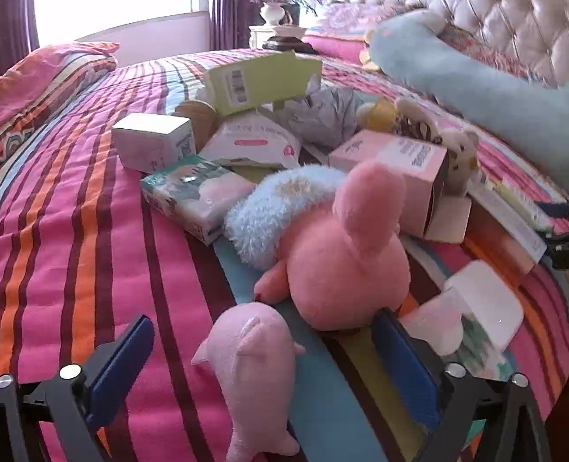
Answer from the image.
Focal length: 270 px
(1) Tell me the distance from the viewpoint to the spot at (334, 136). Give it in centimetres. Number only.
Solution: 24.4
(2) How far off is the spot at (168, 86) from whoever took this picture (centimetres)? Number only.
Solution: 46.7
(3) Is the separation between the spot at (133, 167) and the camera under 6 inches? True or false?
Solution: False
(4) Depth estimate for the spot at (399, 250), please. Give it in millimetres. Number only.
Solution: 109
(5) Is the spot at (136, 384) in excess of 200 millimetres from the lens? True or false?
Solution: False
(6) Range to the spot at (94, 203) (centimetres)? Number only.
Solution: 18.2
